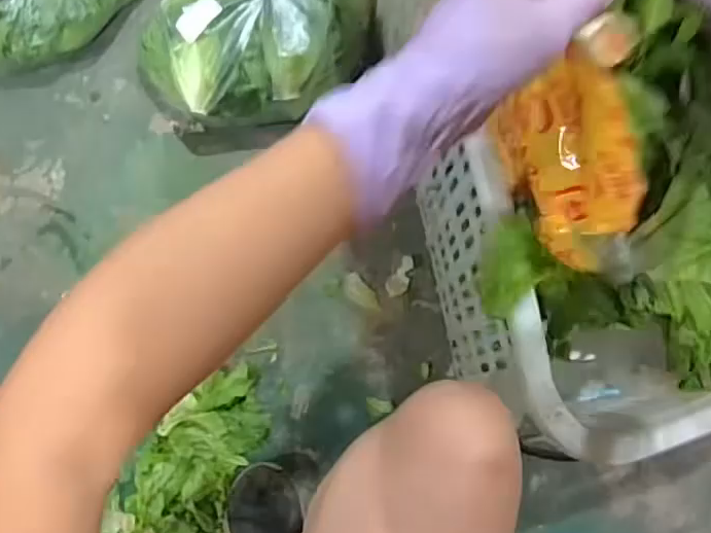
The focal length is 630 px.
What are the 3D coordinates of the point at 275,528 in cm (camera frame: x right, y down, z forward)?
(-8.8, 30.3, 68.1)

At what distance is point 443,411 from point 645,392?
0.286 m

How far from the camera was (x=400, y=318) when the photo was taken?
837mm

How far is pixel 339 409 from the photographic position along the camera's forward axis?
0.802m

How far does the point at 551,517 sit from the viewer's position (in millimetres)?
781

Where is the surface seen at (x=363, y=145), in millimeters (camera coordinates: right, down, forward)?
(3, -45, 233)

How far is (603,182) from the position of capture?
38.3 cm

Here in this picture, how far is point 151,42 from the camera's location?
802mm

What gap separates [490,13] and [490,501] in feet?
0.969

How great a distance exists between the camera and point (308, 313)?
0.821 meters

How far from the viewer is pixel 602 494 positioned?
78.3 cm

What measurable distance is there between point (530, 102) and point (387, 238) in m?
0.445

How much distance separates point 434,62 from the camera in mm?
233

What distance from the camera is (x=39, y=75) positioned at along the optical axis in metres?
0.833

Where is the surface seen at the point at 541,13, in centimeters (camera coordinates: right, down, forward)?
(7.9, -10.4, 23.9)
